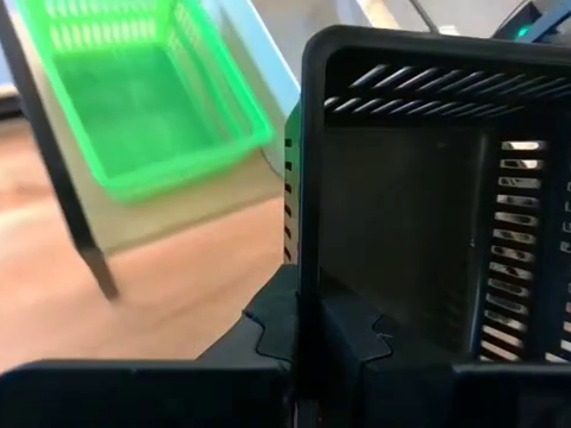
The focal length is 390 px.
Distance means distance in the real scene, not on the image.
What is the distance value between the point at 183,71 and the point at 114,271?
0.664ft

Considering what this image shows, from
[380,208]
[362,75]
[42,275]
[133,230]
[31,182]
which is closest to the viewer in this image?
[362,75]

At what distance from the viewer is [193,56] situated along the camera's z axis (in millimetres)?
286

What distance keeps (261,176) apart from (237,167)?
0.020 meters

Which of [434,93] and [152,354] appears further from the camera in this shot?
[152,354]

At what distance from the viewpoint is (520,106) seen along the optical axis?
0.153m

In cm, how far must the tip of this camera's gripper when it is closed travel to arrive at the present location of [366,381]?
5.1

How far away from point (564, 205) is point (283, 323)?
152 mm

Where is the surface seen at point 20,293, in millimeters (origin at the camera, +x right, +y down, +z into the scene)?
(-237, 71, 333)

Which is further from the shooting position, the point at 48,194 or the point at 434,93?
the point at 48,194

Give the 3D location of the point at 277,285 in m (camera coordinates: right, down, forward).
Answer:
(-0.002, 0.017, 0.089)

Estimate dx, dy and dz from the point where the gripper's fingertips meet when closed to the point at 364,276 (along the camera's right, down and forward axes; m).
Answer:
(0.029, 0.008, 0.067)

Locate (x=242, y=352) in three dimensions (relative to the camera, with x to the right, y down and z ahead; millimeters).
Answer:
(-7, 22, 60)

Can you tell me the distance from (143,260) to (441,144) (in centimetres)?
31.0

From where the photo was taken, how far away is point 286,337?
0.065 metres

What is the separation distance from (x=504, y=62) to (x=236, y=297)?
35.1cm

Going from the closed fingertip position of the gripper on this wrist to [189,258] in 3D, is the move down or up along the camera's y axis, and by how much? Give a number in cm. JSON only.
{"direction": "down", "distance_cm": 2.7}

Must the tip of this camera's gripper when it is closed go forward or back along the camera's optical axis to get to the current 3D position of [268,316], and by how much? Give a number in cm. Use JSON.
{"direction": "back", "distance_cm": 3.7}

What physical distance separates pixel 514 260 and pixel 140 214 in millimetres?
216

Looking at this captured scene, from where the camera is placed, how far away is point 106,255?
9.34 inches

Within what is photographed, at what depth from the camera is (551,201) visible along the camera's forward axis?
0.168 meters

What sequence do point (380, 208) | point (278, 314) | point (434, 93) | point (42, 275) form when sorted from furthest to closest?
1. point (42, 275)
2. point (380, 208)
3. point (434, 93)
4. point (278, 314)

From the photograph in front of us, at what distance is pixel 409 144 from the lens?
174 millimetres

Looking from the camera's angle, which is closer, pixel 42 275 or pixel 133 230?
pixel 133 230

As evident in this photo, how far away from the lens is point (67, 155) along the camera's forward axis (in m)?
0.240

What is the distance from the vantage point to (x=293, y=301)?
81 millimetres

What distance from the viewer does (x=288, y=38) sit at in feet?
1.225
